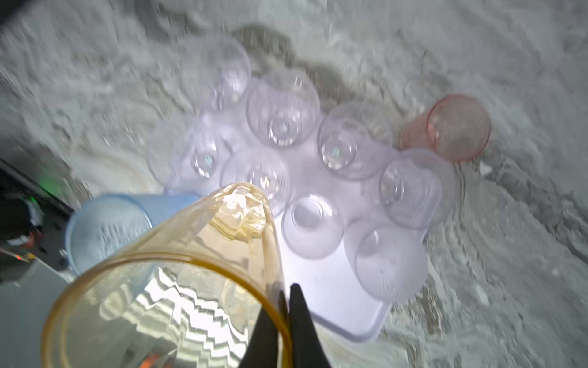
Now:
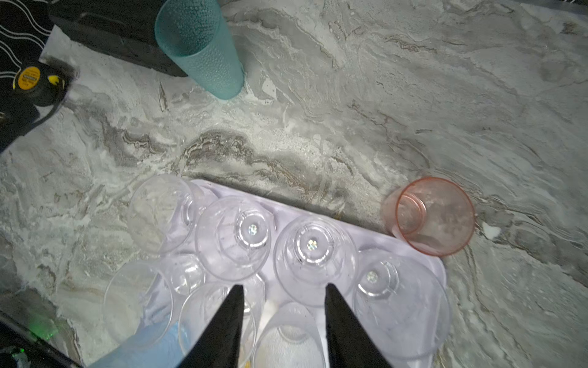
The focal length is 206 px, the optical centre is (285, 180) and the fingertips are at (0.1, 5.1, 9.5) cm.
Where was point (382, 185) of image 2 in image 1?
[406, 113]
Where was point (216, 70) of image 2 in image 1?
out of view
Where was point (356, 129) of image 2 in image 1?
[395, 57]
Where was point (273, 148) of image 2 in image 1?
[314, 56]
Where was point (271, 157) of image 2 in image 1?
[311, 65]
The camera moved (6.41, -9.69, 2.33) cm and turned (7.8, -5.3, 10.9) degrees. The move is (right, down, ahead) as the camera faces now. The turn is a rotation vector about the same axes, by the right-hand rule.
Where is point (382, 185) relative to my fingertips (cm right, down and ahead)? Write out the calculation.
Match in image 1: (406, 113)
Lens distortion: small, but non-square pixels can throw off triangulation
Depth: about 29.1 cm
Right of the camera = (x - centre x) * depth / focal length = (382 - 285) * 29.1 / 206 = 13.7 cm
Down from the camera = (y - centre y) * depth / focal length = (185 - 180) * 29.1 / 206 = 0.7 cm
Offset = (right, down, depth) - fingertips = (13.7, 0.7, 29.1) - (0.1, 5.1, 9.5) = (13.6, -4.4, 19.6) cm
Between the fingers? no
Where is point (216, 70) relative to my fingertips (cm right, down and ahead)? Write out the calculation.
Match in image 1: out of view, so can't triangulate
Depth: about 26.8 cm
Right of the camera: about -9.0 cm
Down from the camera: about -13.3 cm
Offset = (right, down, depth) - fingertips = (-9.0, -13.3, 26.8) - (0.1, 5.1, 9.5) = (-9.1, -18.4, 17.3) cm
Between the fingers? no
